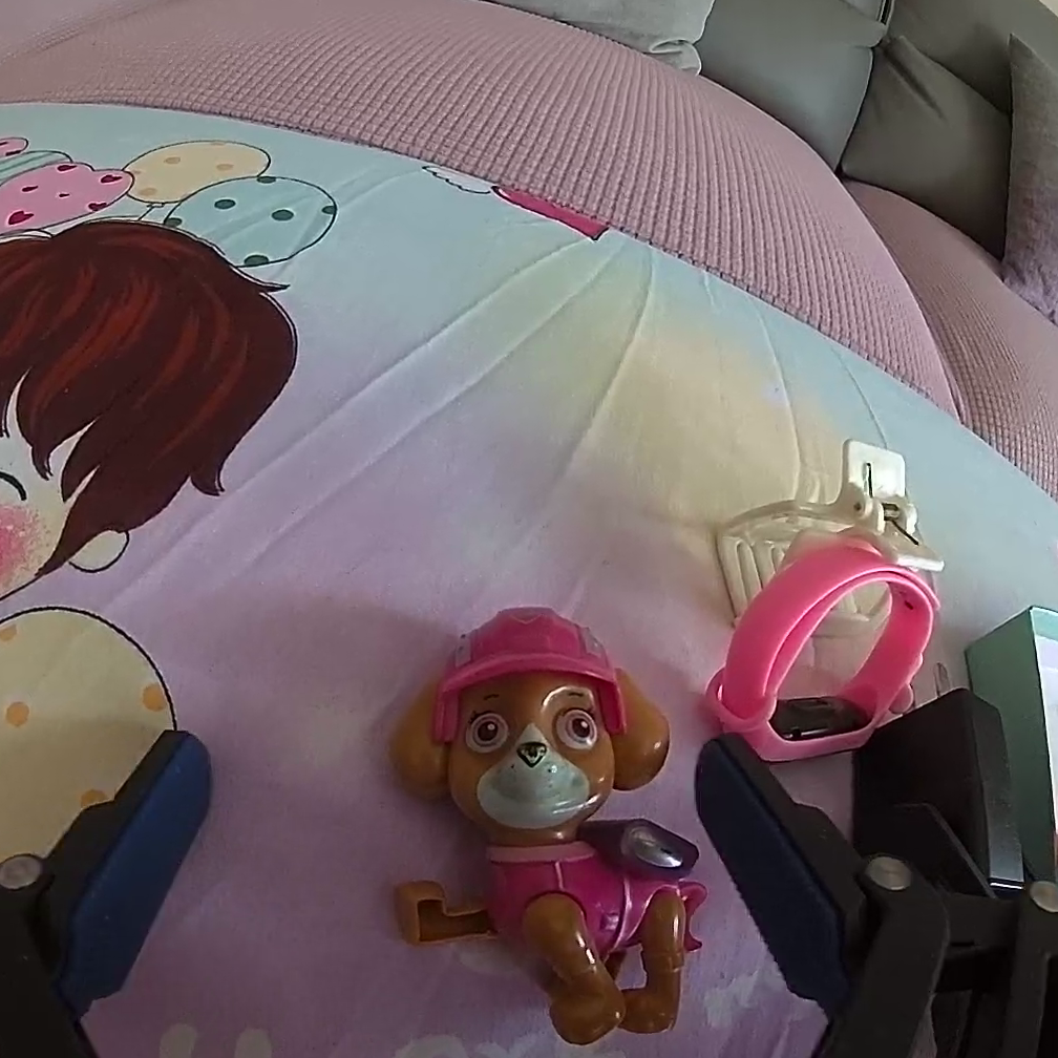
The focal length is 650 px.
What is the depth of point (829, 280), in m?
0.297
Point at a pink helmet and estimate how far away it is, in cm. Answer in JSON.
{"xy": [523, 638], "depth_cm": 11.2}
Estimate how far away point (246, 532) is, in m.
0.134
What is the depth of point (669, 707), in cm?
13.6
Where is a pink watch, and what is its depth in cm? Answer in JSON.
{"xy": [785, 728], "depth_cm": 12.6}
